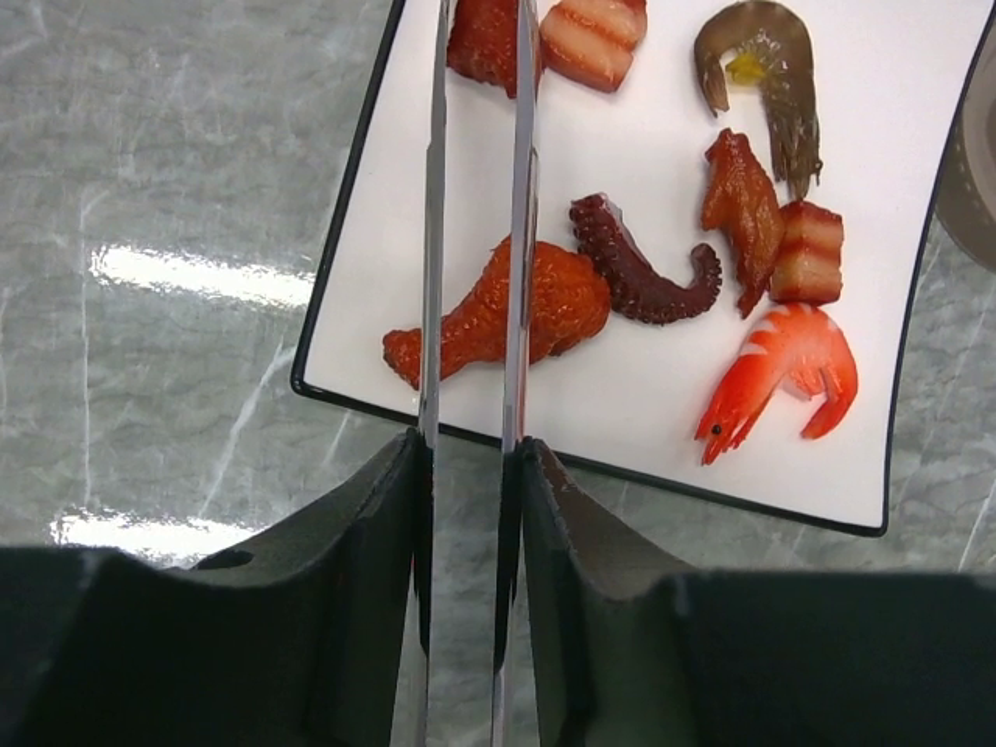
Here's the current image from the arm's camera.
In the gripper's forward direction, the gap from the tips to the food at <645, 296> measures 7 cm.
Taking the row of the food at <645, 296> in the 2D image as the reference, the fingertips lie below it.
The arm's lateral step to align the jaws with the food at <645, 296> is 5 cm to the right.
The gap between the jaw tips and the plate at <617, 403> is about 8 cm.
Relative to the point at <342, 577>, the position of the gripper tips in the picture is higher.
